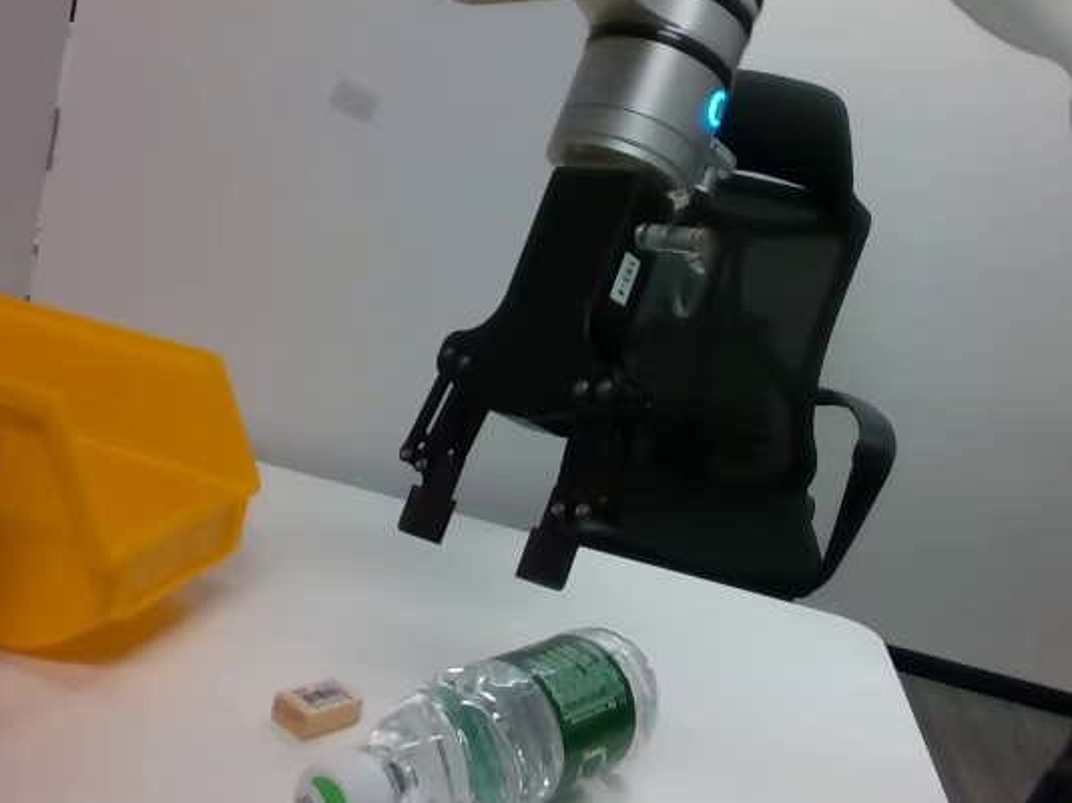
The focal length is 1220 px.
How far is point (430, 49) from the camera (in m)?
0.820
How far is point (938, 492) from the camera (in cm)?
254.1
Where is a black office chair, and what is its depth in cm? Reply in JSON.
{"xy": [749, 398], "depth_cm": 221.8}
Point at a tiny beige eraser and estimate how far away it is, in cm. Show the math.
Location: (318, 707)
Edges: (273, 721), (360, 698)
Apparent span = sqrt((360 - 273)^2 + (721 - 698)^2) = 90 px
Physical span: about 3.7 cm
Distance from the camera = focal length * physical span / apparent span = 1220 * 3.7 / 90 = 50.2 cm
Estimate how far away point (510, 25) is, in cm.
81.7
